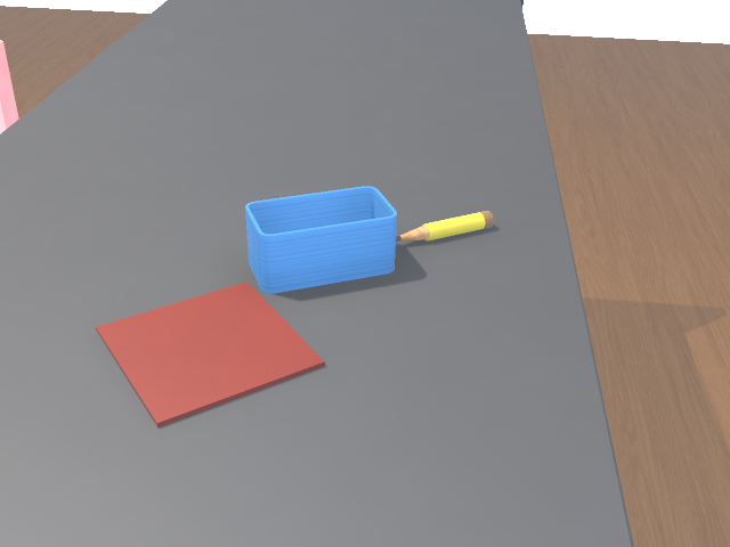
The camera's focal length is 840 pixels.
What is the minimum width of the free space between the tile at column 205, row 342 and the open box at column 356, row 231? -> 6 millimetres
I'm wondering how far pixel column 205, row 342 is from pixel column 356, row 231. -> 131 millimetres
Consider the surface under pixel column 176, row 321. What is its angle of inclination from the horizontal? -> 0 deg
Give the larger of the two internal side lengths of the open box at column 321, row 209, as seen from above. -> 96 millimetres
